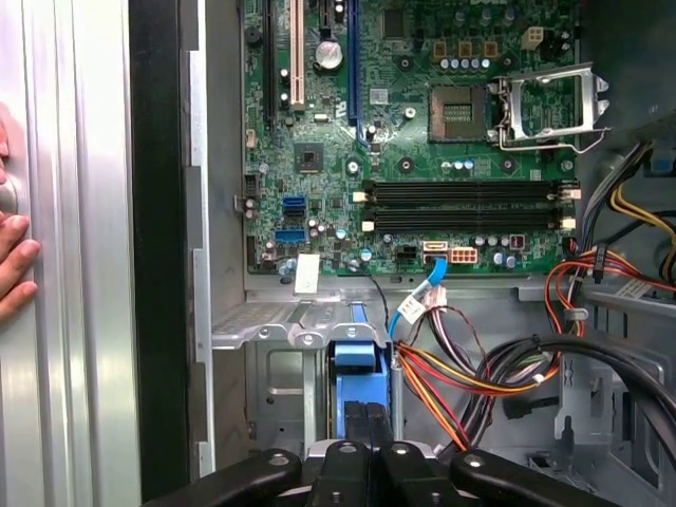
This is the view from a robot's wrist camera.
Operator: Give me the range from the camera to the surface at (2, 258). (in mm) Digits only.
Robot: 320
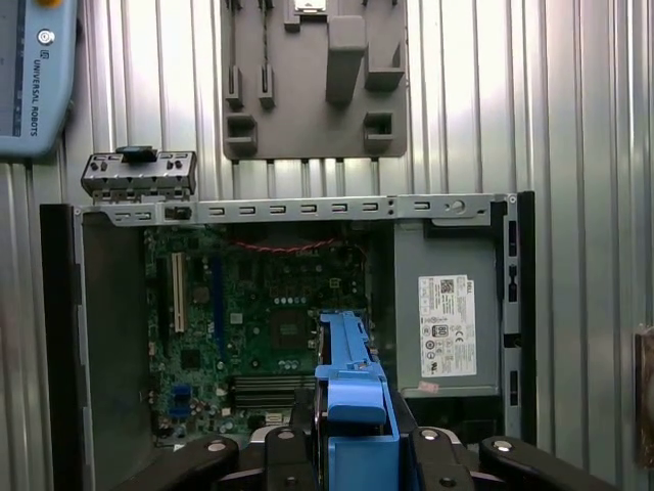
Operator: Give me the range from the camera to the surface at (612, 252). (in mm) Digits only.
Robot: 469
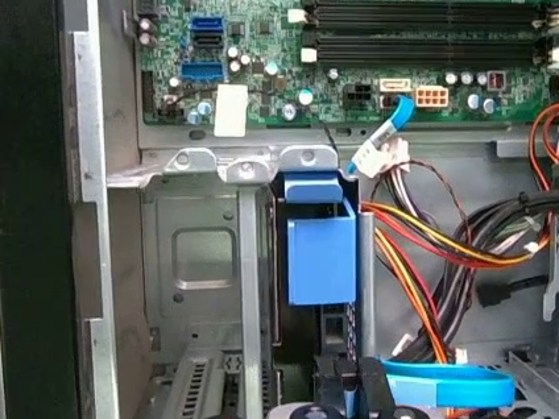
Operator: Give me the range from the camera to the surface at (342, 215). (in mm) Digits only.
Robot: 166
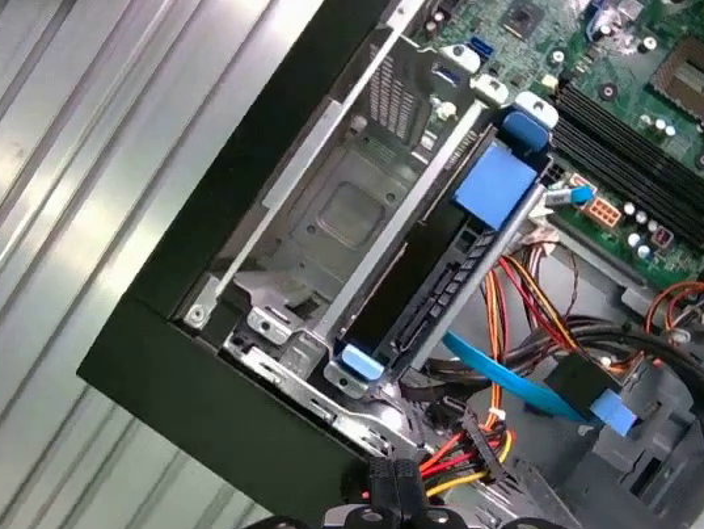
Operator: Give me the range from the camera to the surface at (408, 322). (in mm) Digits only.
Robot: 198
